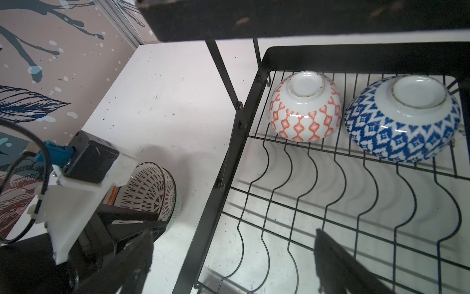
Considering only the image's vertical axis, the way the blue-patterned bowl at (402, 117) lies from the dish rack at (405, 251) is up.
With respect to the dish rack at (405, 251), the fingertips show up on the left side of the frame.
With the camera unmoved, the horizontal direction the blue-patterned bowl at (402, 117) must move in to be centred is left.
